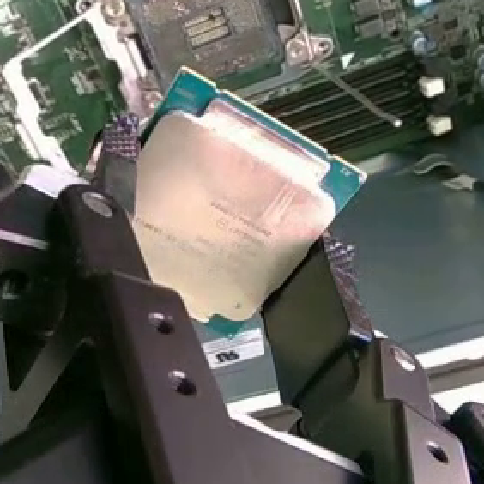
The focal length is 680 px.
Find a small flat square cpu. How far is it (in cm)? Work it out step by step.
Position in the image: (229, 206)
Opposite edges: (135, 157), (302, 259)
Span in the image = √((302 - 135)² + (259 - 157)²) = 196 px
True span ≈ 4.3 cm
Distance = focal length · true span / span in the image = 680 · 4.3 / 196 = 14.9 cm
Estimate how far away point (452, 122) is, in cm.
33.0
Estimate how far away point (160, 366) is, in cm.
7.9
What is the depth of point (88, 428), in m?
0.075
